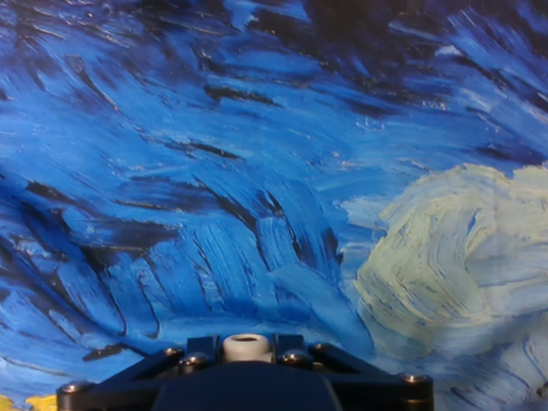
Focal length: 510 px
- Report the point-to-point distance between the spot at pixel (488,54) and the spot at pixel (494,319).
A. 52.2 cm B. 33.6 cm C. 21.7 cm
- C. 21.7 cm
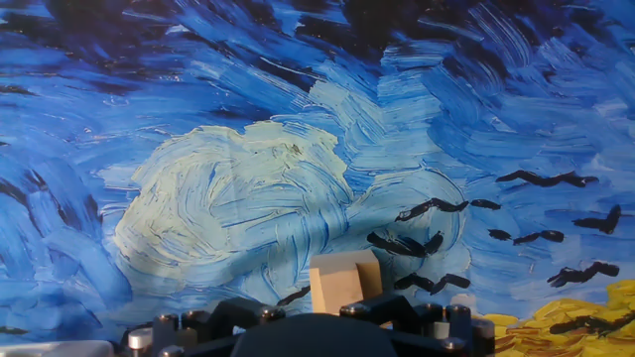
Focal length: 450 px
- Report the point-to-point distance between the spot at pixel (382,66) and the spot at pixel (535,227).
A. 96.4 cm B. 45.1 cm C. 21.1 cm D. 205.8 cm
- C. 21.1 cm
